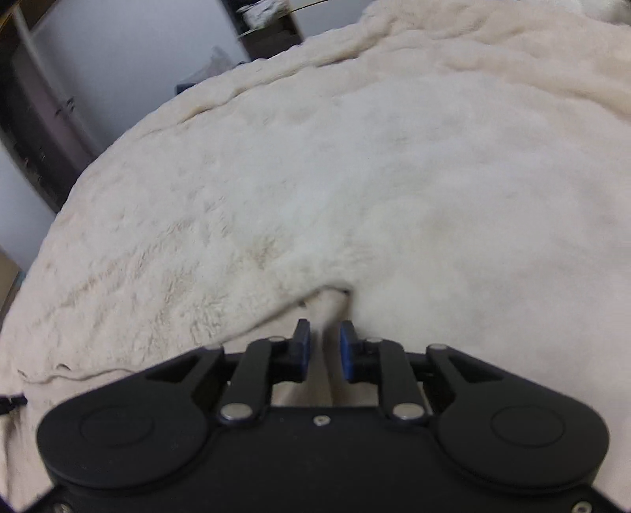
Please report the distance between the lens and pixel (157, 69). I need it in metres.
1.52 meters.
Please report the distance between the lens and pixel (420, 362). I need it in metres.
0.08 meters.
Please report the distance between the lens and pixel (224, 17). I need it in metres.
1.32 meters.
Please report the distance between the lens and pixel (499, 437). I need it in metres.
0.04 meters.
